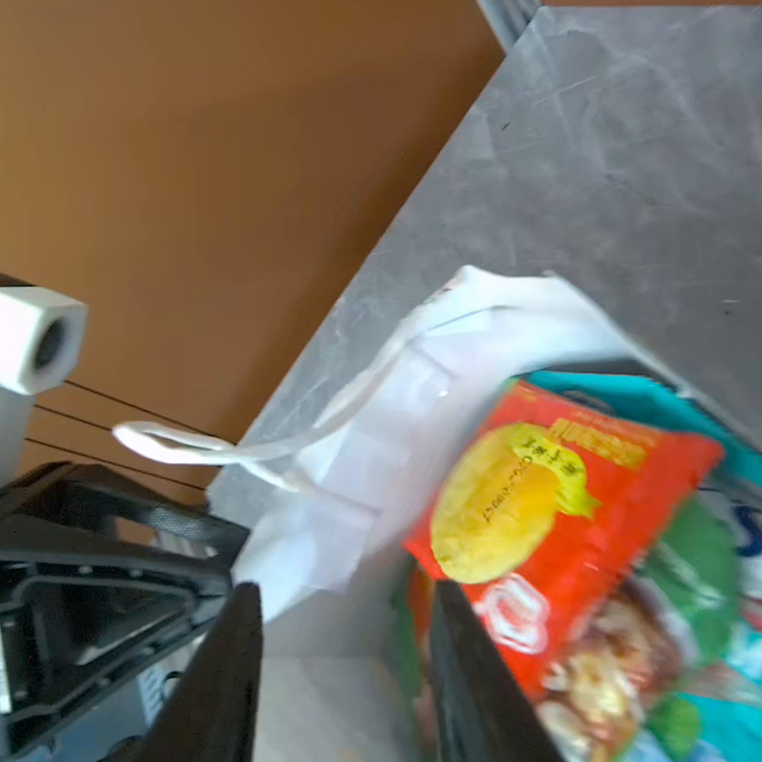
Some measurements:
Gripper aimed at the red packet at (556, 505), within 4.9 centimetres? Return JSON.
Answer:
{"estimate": false}
